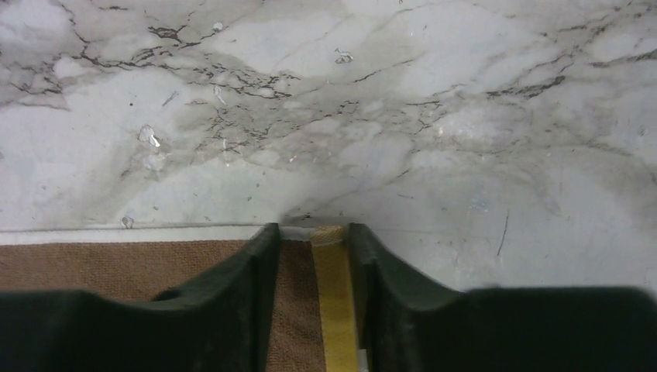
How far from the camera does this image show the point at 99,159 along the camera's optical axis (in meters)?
0.162

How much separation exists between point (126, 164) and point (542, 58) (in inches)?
7.49

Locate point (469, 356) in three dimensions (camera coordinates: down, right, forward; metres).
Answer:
(0.018, 0.015, 0.036)

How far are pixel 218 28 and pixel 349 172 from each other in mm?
86

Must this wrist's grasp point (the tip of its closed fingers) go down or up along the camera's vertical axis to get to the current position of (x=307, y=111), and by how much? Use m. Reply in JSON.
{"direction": "up", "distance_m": 0.052}

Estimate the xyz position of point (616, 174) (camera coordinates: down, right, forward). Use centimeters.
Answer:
(-0.6, 11.8, 13.7)

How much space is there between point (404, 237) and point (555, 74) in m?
0.091

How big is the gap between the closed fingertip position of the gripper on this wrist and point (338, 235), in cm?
1.1

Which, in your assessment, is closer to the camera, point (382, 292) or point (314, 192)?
point (382, 292)

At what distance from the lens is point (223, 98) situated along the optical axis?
0.151 m

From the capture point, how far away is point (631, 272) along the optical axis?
0.142 metres

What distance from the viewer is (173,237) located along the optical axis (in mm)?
163

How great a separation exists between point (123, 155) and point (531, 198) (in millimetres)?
187

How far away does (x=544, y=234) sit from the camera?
0.143 metres

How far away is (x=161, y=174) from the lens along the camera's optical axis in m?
0.159

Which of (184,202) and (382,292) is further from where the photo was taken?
(184,202)

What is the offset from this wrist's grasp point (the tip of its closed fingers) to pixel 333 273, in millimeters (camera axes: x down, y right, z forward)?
(21, 8, 4)

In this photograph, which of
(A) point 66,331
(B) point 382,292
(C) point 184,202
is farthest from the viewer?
(C) point 184,202

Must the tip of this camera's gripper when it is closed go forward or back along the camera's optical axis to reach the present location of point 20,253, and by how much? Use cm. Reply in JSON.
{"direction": "forward", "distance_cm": 2.4}

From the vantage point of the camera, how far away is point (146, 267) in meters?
0.166

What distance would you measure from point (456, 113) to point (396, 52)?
0.036 meters

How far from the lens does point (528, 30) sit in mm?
133

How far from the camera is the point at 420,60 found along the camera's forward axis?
0.458ft

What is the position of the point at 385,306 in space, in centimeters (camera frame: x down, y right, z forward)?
(2.3, 1.1, 6.6)

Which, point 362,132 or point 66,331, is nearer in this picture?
point 66,331

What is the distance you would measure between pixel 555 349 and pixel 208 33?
16.2cm

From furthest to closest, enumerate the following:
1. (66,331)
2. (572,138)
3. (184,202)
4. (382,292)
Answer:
1. (184,202)
2. (572,138)
3. (382,292)
4. (66,331)
